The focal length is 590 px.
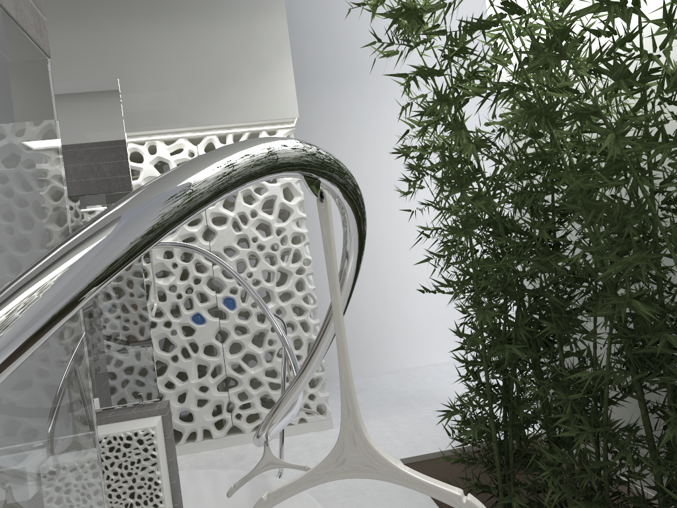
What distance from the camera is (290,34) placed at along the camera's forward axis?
8310 millimetres

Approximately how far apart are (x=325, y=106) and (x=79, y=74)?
149 inches

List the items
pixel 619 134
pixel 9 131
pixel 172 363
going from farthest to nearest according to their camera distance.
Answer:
pixel 172 363 → pixel 619 134 → pixel 9 131

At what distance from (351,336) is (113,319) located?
5116mm

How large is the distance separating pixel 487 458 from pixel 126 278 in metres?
2.44

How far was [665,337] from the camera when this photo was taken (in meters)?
2.47

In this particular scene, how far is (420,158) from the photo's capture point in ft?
13.4

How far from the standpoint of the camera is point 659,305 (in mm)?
2632

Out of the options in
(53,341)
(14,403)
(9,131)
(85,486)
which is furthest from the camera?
(85,486)

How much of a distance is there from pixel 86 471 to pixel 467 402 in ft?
7.33

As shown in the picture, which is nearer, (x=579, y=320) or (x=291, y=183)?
(x=579, y=320)

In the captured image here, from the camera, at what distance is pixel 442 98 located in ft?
9.38

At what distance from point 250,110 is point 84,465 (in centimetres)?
425

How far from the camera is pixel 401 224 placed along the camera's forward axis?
8518 mm

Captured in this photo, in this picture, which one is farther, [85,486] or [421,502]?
[421,502]

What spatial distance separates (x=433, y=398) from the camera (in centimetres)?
667

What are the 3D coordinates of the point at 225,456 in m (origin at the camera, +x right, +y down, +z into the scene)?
(-1.07, 1.92, 5.55)

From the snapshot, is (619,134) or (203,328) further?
(203,328)

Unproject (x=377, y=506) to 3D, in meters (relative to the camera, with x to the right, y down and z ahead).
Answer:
(0.27, 1.75, 4.06)

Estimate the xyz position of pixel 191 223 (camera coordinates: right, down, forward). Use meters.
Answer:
(-1.63, -0.34, 6.50)

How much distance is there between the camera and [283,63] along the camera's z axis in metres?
5.60

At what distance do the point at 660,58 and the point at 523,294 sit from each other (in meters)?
1.48

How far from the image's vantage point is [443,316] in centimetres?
860
